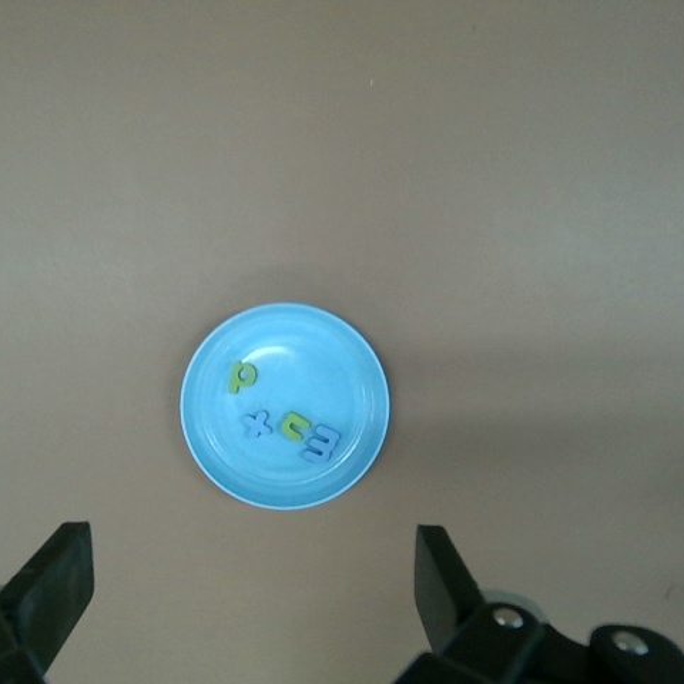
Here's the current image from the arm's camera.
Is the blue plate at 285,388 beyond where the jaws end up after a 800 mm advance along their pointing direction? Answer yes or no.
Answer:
no
